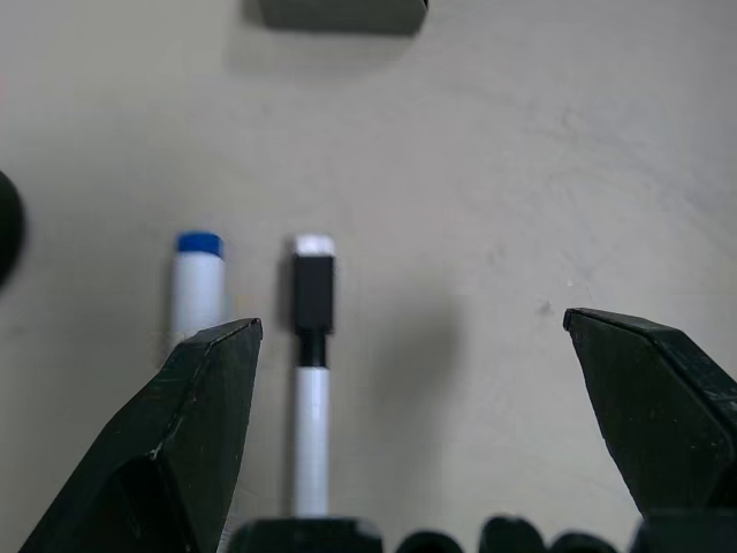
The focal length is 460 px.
[request] Can you tell if pixel column 241, row 95 is more than 7 cm away from the camera?
[1] No
[2] Yes
[reply] 2
[request] Work out how far pixel column 503, row 239 is from the camera's viewpoint.
[1] 7.0 cm
[2] 13.7 cm
[3] 27.1 cm
[4] 3.5 cm
[reply] 2
[request] If I'm looking through this camera, how far away is pixel column 640, row 166?
[1] 8.7 cm
[2] 14.5 cm
[3] 5.2 cm
[4] 24.0 cm
[reply] 2
[request] Looking at this photo, what's the depth of pixel column 405, row 177?
[1] 14.1 cm
[2] 6.4 cm
[3] 30.9 cm
[reply] 1
